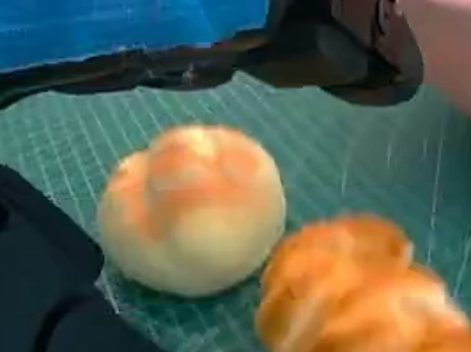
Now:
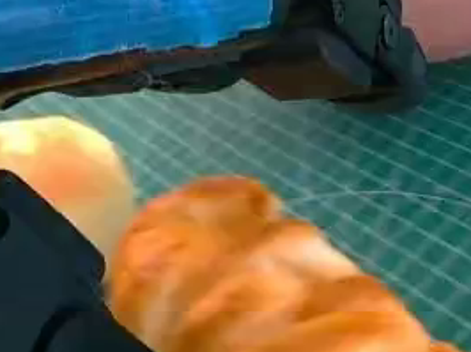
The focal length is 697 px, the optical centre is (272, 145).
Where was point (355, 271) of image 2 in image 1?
[467, 327]
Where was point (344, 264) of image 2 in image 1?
[459, 319]
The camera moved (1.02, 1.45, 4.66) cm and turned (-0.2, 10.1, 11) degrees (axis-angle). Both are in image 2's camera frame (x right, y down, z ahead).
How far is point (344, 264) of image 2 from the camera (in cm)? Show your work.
In image 1: (459, 319)
Lens distortion: small
Without the rotation = (459, 319) rotated by (0.2, -10.1, -11) degrees = (361, 285)
Parallax in y = 285 - 264 = 21 px
Pixels from centre = 285 - 145 = 140 px
Depth = (focal length * move down - pixels from centre * move ahead) / parallax = (697 * 1.45 - 140 * 4.66) / 21 = (1010.65 - 652.4) / 21 = 358.25 / 21 = 17.1 cm
